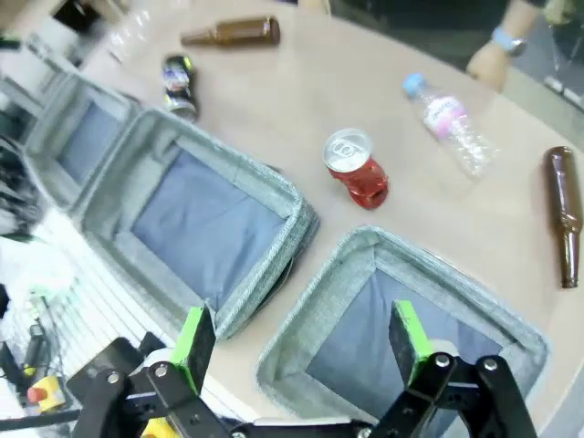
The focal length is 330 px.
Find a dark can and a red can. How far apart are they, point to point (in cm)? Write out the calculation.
Dark can: at (179, 73), depth ~ 51.5 cm
Red can: at (349, 161), depth ~ 32.4 cm
Offset in the image plane ~ 32.6 cm
Depth offset = 51.5 - 32.4 = 19.1 cm
Total distance = sqrt(offset in the image plane**2 + depth offset**2) = sqrt(32.6**2 + 19.1**2) = 37.8 cm
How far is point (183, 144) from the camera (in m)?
0.496
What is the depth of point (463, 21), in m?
0.456
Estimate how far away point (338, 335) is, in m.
0.392
